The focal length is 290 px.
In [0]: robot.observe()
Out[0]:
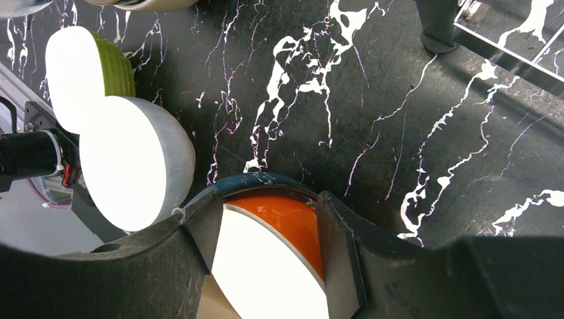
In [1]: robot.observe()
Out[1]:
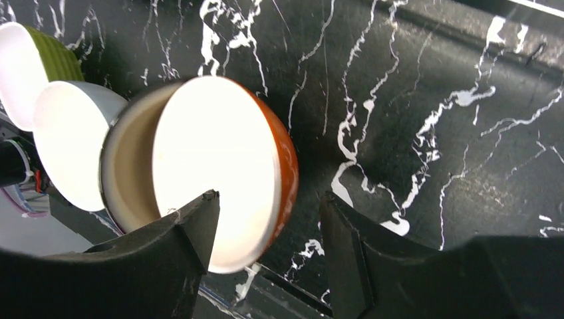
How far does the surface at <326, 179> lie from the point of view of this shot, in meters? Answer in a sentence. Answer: That's 0.226 m.
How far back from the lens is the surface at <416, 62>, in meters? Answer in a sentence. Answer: I'd estimate 0.179 m.
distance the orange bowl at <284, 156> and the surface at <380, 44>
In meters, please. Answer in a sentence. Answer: It's about 0.102 m.
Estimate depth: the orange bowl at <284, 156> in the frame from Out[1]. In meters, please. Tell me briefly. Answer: 0.150 m from the camera.
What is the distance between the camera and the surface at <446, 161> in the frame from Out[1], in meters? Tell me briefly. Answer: Roughly 0.186 m.
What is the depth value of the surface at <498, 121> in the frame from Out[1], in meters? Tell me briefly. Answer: Maybe 0.168 m.
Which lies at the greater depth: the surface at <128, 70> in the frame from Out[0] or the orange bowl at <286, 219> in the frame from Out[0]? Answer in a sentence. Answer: The surface at <128, 70> in the frame from Out[0] is further away.
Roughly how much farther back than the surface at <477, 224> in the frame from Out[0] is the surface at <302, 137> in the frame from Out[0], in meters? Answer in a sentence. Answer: My estimate is 0.048 m.
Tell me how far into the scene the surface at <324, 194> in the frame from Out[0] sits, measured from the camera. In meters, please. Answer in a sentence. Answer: It's roughly 0.135 m from the lens.
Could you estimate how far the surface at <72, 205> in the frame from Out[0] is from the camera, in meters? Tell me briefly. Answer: Close to 0.432 m.
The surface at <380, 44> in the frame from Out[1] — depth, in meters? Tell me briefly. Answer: 0.184 m from the camera.
